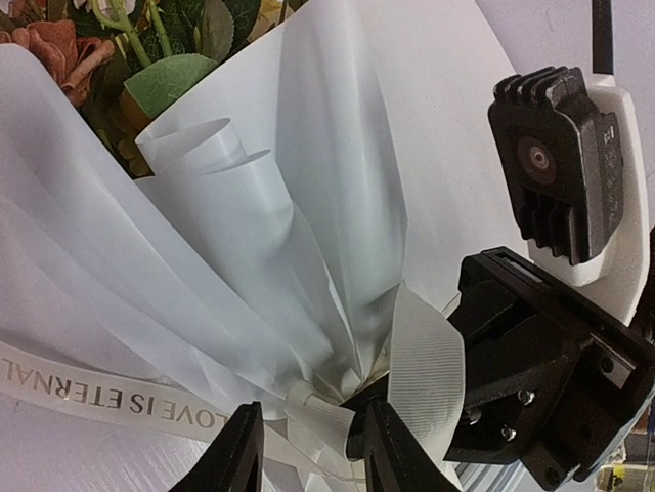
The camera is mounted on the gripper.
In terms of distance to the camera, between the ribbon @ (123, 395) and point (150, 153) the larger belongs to the ribbon @ (123, 395).
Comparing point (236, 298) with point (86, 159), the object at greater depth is point (236, 298).
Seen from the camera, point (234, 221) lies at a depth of 9.6 centimetres.
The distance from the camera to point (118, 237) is 7.9 centimetres.
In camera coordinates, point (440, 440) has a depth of 8.8 centimetres.
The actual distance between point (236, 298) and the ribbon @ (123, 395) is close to 9.4 centimetres.
